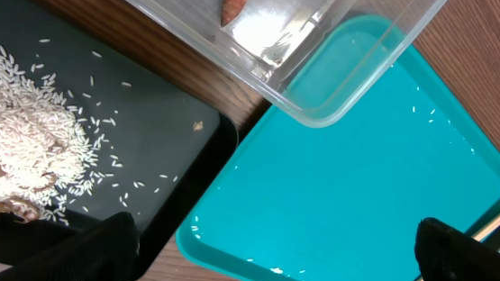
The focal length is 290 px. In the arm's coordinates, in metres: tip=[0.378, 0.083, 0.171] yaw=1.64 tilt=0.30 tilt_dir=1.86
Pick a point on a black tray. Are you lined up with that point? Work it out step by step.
Black tray: at (157, 142)
Going straight down, the gripper lands at: (217, 88)
Error right in the image ≈ -0.055 m
Error up in the image ≈ -0.044 m
Image right, in the arm's axes = (cos(yaw), sin(yaw)) = (cos(1.64), sin(1.64)) = (-0.069, 0.998)
Image up, in the arm's axes = (-sin(yaw), cos(yaw)) = (-0.998, -0.069)
Move = error right · image right + error up · image up = -0.055 · (-0.069, 0.998) + (-0.044) · (-0.998, -0.069) = (0.048, -0.052) m
New position = tip + move = (0.378, 0.083) + (0.048, -0.052) = (0.426, 0.031) m
Length of the move = √(0.048² + (-0.052)²) = 0.071 m
Lined up (within 0.02 m)? 0.071 ≥ 0.02, so no
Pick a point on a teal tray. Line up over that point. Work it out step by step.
Teal tray: at (319, 197)
Going straight down, the gripper lands at: (217, 88)
Error right in the image ≈ 0.104 m
Error up in the image ≈ -0.134 m
Image right, in the arm's axes = (cos(yaw), sin(yaw)) = (cos(1.64), sin(1.64)) = (-0.069, 0.998)
Image up, in the arm's axes = (-sin(yaw), cos(yaw)) = (-0.998, -0.069)
Move = error right · image right + error up · image up = 0.104 · (-0.069, 0.998) + (-0.134) · (-0.998, -0.069) = (0.127, 0.113) m
New position = tip + move = (0.378, 0.083) + (0.127, 0.113) = (0.505, 0.196) m
Length of the move = √(0.127² + 0.113²) = 0.170 m
Already lined up (within 0.02 m)? 0.170 ≥ 0.02, so no
